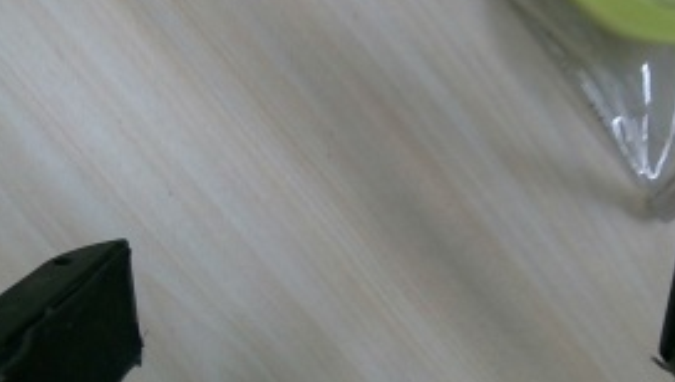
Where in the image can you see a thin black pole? I can't tell, because I don't see any thin black pole.
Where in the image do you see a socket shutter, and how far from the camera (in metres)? No socket shutter in view, so I can't say.
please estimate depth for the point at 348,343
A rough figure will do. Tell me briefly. 0.22 metres.
